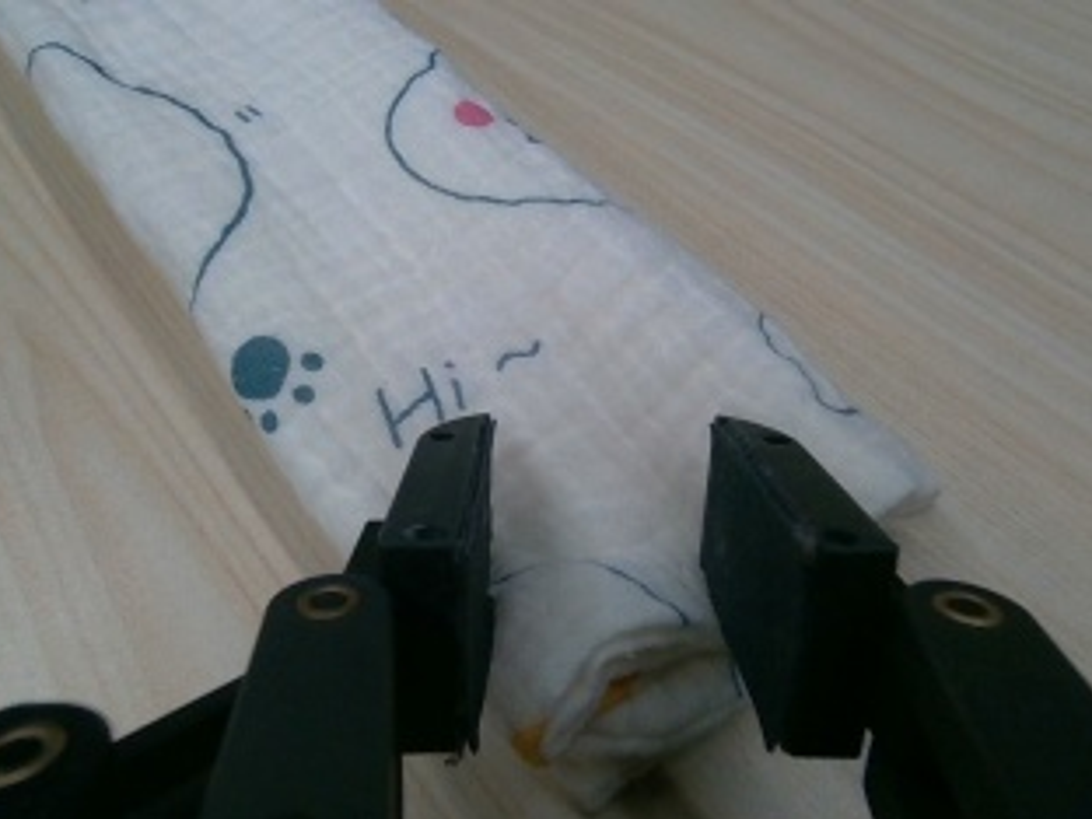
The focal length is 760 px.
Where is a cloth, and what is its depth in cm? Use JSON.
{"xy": [425, 285], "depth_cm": 12.8}
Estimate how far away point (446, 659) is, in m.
0.070
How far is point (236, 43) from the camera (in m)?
0.156
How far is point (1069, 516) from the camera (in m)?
0.118
